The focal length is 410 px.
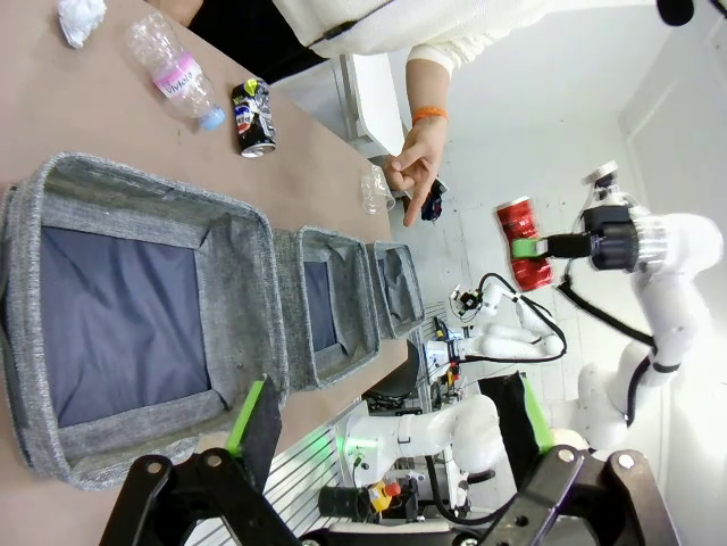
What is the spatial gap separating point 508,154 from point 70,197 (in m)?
3.879

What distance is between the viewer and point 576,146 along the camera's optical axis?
3393mm

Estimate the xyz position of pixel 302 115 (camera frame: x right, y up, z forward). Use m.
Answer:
(-0.134, 0.332, 0.782)

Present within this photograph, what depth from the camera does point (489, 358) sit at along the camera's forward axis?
2123mm

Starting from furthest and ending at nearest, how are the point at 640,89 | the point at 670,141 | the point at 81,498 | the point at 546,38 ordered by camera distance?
1. the point at 640,89
2. the point at 670,141
3. the point at 546,38
4. the point at 81,498

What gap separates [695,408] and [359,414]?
3046mm

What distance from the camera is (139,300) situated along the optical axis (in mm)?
351

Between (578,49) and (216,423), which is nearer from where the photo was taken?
(216,423)

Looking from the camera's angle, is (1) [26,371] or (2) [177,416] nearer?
(1) [26,371]

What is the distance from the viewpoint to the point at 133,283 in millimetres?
348

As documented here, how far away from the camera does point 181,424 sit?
14.44 inches

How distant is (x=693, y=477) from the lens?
238.6 centimetres

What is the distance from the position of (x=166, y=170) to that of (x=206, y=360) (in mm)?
219

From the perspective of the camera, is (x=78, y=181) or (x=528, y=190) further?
(x=528, y=190)

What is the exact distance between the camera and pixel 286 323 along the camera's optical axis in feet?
1.721

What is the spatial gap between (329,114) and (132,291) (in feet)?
5.628

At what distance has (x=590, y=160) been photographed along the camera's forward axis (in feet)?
11.021

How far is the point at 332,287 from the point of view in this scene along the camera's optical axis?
2.544ft

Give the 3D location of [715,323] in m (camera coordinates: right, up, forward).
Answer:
(2.397, -0.306, 2.109)

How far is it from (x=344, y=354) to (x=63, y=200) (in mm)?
587

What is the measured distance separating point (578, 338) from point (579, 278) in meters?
0.557

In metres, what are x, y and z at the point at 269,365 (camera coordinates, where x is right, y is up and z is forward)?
(-0.111, -0.097, 0.445)

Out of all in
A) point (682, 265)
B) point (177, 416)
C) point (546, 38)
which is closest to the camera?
point (177, 416)
